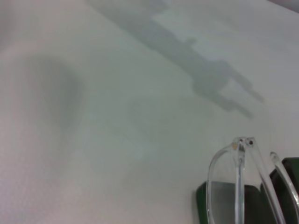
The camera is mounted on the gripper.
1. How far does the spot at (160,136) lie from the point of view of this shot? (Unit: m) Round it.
About 0.29 meters from the camera.
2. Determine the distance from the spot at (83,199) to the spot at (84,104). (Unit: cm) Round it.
About 10 centimeters apart.
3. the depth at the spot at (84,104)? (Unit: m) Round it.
That's 0.28 meters.
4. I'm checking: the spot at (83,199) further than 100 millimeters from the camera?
Yes
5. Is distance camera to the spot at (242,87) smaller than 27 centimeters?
No
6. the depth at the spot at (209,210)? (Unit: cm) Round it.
The depth is 25 centimeters.
